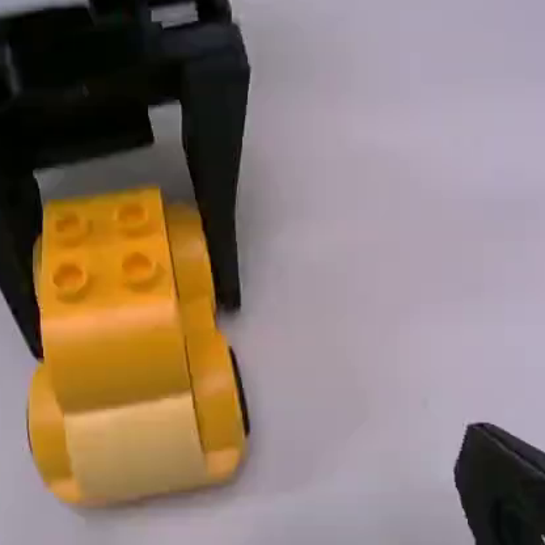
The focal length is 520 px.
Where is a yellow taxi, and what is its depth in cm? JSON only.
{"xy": [117, 358], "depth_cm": 12.3}
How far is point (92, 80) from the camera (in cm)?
14.9
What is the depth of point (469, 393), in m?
0.160
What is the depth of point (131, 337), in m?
0.123
